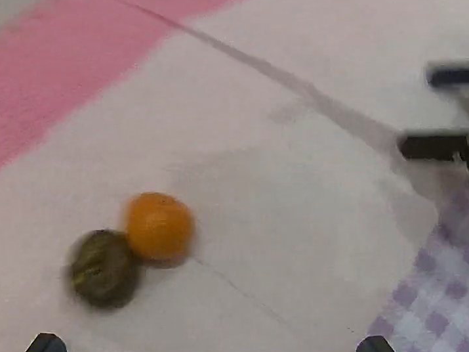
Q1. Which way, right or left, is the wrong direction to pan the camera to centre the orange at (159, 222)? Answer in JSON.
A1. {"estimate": "right"}

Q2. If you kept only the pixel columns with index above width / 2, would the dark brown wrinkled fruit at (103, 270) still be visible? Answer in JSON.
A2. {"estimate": "no"}

